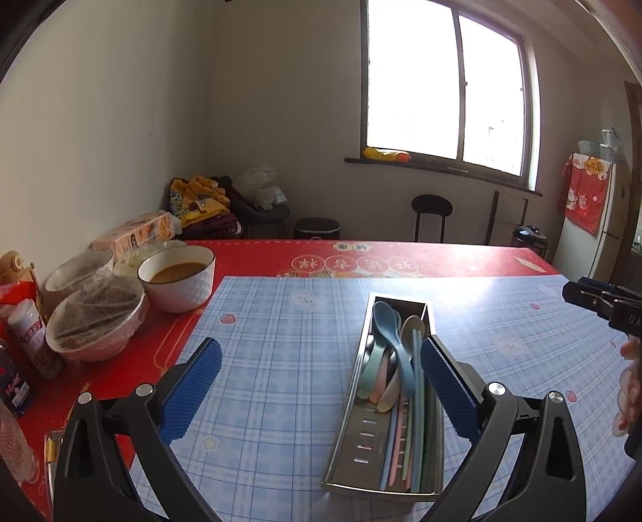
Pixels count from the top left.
measured depth of point x=212, y=88 (inches): 40
spatial distance point x=153, y=379 to point x=146, y=269 (inches): 9
depth at point x=146, y=269 (inches): 15
